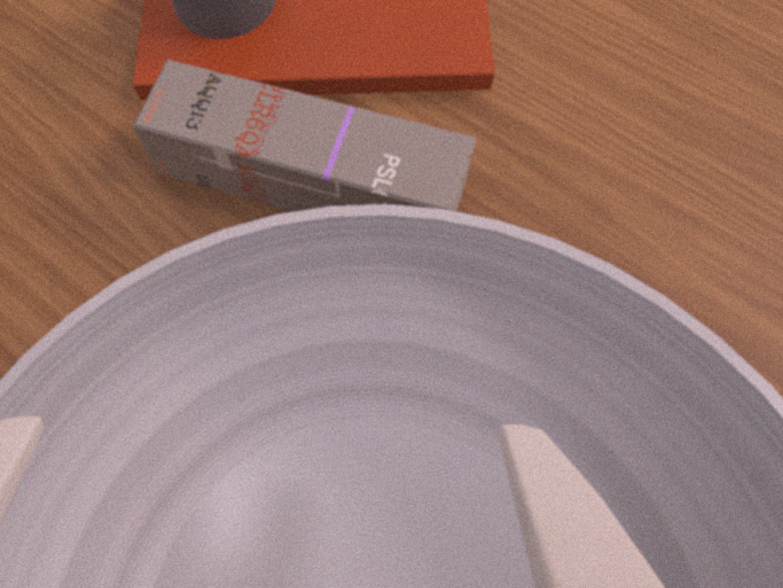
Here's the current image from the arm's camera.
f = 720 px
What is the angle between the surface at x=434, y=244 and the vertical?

Approximately 10 degrees.

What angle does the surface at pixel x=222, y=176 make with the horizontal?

Approximately 90 degrees.

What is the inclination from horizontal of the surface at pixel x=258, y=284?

Approximately 63 degrees.

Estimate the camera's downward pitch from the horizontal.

Approximately 71 degrees.

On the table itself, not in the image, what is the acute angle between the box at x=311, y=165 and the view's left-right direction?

Approximately 17 degrees.

